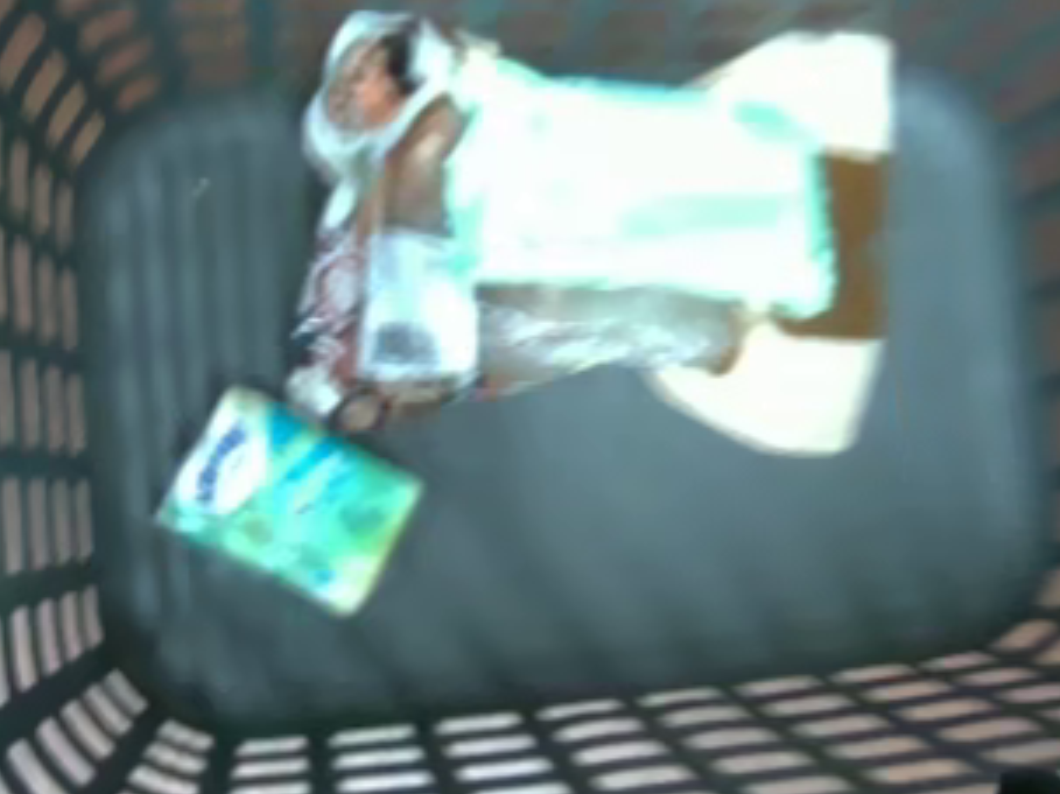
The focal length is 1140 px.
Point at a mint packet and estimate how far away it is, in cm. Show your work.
Location: (288, 501)
Edge pixels: (193, 451), (388, 554)
Apparent size = sqrt((388 - 193)**2 + (554 - 451)**2) = 221 px
True size ~ 7.4 cm
Distance from the camera = focal length * true size / apparent size = 1140 * 7.4 / 221 = 38.2 cm
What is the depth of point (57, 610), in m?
0.342
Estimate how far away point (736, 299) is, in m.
0.382
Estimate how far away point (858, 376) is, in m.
0.429
